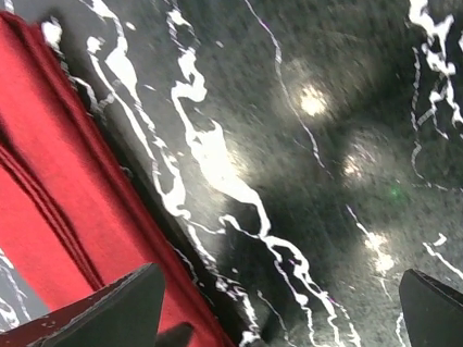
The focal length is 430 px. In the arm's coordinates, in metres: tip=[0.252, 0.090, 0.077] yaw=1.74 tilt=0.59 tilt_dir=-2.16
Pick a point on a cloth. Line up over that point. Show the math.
Cloth: at (19, 148)
Spot straight below the gripper: (340, 205)
Gap right in the picture ≈ -0.203 m
Gap up in the picture ≈ 0.008 m
Picture right, in the arm's axes = (cos(yaw), sin(yaw)) = (cos(1.74), sin(1.74)) = (-0.168, 0.986)
Picture up, in the arm's axes = (-sin(yaw), cos(yaw)) = (-0.986, -0.168)
Move = gap right × picture right + gap up × picture up = -0.203 × (-0.168, 0.986) + 0.008 × (-0.986, -0.168) = (0.026, -0.202) m
Goal = tip + move = (0.252, 0.090) + (0.026, -0.202) = (0.278, -0.112) m
Length of the move = √(0.026² + (-0.202)²) = 0.204 m
Lined up to begin with (within 0.02 m)? 0.204 ≥ 0.02, so no
